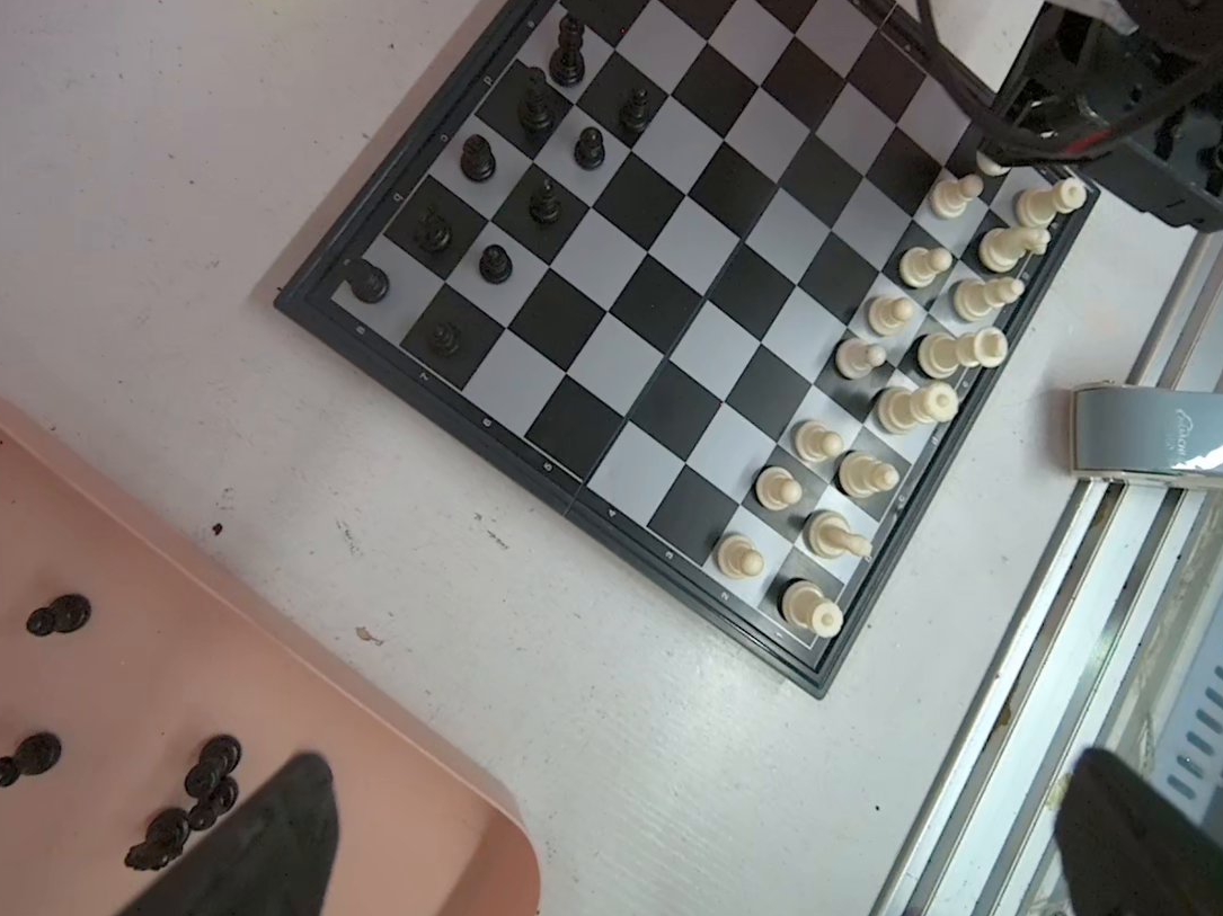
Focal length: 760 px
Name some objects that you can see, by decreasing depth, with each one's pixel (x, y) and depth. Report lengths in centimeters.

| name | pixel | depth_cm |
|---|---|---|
| white chess piece | [1001, 249] | 32.4 |
| white chess piece | [976, 301] | 32.1 |
| white chess piece | [940, 356] | 31.4 |
| white chess piece | [898, 409] | 30.8 |
| white chess piece | [861, 476] | 30.3 |
| white chess piece | [804, 604] | 29.5 |
| white chess piece | [829, 535] | 29.5 |
| black chess piece | [567, 63] | 28.8 |
| white chess piece | [736, 557] | 28.7 |

